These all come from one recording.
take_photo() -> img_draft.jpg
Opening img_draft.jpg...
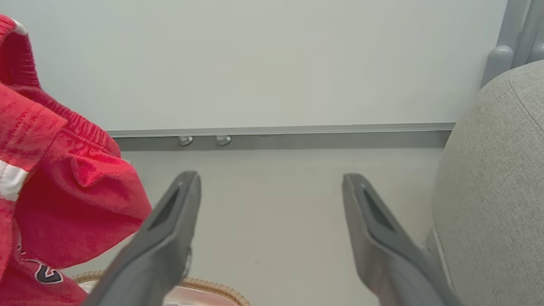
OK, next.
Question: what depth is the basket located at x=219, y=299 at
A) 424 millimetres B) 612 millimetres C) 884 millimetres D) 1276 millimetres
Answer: A

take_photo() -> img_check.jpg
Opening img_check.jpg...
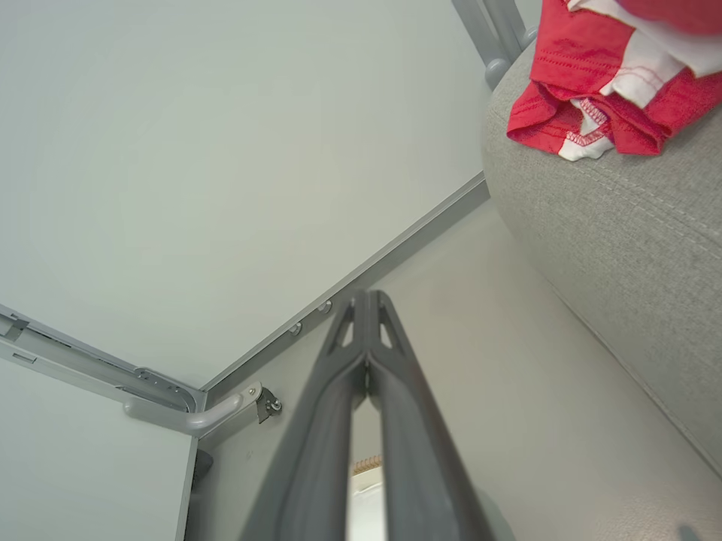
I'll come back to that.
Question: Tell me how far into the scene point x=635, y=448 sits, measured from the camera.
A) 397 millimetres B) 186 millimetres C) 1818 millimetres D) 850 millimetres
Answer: A

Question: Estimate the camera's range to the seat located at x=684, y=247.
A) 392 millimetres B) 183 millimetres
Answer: B

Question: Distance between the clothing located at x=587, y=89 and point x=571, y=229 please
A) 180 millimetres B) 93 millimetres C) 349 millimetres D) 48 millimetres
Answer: B

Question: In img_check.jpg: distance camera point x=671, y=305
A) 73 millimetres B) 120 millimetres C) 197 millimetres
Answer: C

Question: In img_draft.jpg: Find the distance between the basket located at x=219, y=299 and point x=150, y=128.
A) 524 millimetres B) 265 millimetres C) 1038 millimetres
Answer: A

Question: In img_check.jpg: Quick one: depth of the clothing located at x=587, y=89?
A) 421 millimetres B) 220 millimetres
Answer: B

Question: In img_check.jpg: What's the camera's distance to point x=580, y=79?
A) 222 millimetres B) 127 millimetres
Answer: A

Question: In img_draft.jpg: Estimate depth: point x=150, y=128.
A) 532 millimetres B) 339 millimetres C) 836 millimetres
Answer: C

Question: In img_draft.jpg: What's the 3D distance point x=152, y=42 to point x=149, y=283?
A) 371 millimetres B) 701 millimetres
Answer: B

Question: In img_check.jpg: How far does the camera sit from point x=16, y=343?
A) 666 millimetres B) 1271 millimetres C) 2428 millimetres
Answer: A

